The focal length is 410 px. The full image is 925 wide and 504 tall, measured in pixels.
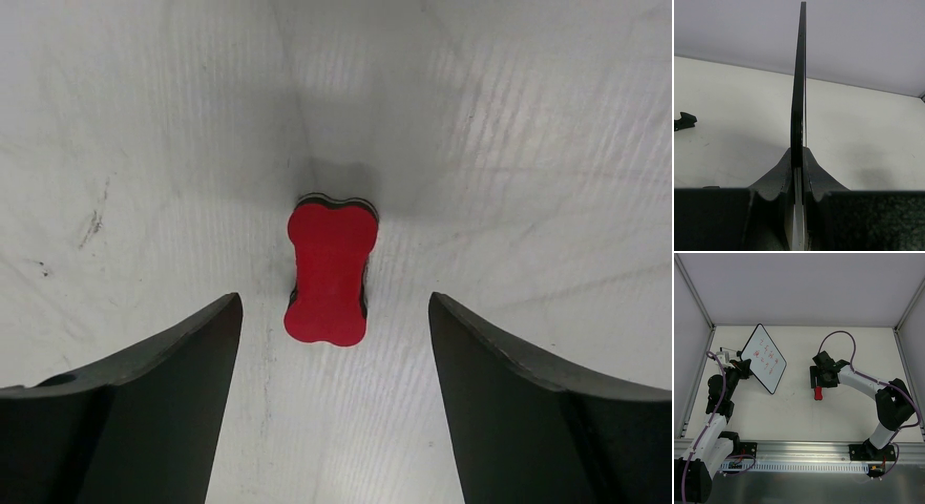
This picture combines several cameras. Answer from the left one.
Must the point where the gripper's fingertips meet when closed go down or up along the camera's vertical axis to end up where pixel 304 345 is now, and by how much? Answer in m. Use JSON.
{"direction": "down", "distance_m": 0.030}

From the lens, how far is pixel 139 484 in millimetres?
79

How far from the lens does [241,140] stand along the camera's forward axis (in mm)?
182

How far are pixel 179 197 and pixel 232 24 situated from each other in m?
0.08

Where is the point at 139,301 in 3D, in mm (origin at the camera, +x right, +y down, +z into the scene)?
(-109, 24, 225)

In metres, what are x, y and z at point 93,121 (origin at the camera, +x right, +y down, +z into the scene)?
(-0.112, -0.062, 0.185)

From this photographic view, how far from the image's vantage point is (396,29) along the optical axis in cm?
15.7

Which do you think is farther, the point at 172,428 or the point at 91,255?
the point at 91,255

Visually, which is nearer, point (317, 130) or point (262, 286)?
point (317, 130)

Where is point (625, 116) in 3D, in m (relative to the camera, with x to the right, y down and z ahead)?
(0.115, -0.056, 0.162)

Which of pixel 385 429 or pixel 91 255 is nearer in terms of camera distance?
pixel 91 255

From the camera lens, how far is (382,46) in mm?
160

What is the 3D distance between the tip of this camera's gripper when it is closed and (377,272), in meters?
0.06

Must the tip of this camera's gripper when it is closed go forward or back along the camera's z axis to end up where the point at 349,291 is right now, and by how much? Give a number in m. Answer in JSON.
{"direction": "forward", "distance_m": 0.036}

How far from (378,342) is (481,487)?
0.403ft

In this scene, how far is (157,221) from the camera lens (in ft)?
0.67

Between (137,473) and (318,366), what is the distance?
0.519ft

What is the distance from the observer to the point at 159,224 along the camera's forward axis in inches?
8.03

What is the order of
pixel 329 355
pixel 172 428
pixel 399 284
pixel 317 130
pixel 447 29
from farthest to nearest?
pixel 329 355, pixel 399 284, pixel 317 130, pixel 447 29, pixel 172 428

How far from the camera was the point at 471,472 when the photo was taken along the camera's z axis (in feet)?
0.35

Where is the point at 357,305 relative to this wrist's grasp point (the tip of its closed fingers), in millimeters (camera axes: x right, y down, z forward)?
(11, 5, 39)

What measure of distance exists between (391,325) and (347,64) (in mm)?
126

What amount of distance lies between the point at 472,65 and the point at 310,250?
0.324ft

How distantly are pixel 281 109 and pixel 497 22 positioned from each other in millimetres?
91

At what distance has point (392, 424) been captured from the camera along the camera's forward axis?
0.801 ft

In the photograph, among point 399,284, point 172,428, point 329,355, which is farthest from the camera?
point 329,355

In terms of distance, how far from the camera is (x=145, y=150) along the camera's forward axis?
0.618 feet
